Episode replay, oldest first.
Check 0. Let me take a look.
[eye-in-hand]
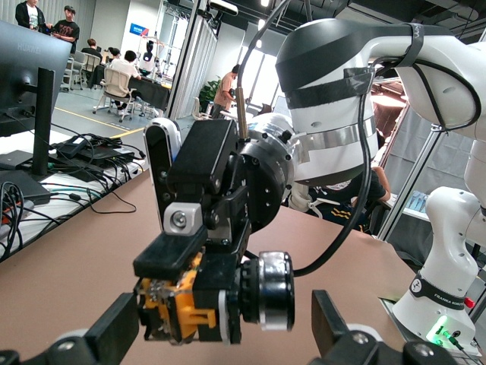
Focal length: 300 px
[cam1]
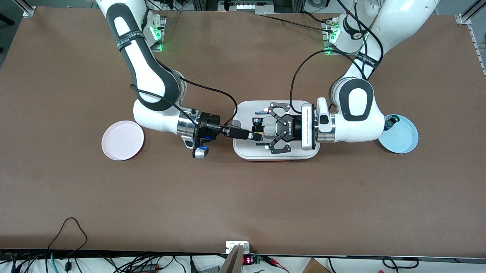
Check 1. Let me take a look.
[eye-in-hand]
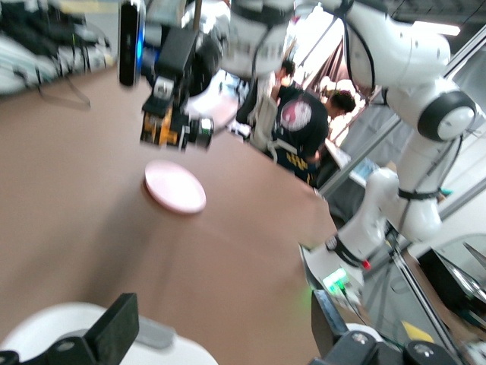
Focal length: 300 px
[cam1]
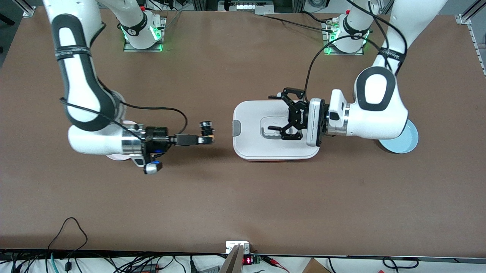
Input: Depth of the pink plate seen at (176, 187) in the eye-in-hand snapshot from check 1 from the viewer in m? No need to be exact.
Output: 0.85
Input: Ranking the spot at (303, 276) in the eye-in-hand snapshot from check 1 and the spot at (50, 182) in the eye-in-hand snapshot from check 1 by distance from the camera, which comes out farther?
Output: spot at (303, 276) in the eye-in-hand snapshot from check 1
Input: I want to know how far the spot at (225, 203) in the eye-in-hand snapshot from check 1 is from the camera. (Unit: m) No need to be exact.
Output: 0.98
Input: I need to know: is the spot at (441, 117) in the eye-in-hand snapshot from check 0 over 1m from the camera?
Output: no
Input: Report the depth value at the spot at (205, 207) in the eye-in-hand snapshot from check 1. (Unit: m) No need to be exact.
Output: 0.90
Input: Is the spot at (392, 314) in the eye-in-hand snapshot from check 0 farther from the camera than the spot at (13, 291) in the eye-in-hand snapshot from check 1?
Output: yes
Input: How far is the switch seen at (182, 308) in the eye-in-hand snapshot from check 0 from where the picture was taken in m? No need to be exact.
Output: 0.15
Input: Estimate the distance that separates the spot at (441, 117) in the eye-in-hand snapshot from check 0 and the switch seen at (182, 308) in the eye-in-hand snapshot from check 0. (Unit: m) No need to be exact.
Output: 0.40
